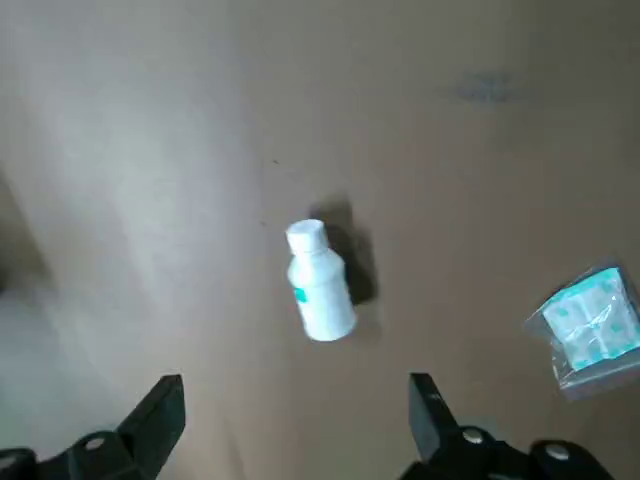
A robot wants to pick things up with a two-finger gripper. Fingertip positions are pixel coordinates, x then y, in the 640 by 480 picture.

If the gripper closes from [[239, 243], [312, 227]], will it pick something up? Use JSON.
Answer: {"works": false, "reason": "finger_hits_object"}

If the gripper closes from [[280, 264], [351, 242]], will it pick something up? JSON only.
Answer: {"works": true}

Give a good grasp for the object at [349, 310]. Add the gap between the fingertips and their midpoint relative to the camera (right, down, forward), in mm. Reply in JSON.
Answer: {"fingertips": [[284, 279], [359, 268]], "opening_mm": 70, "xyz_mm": [0, 29, 348]}

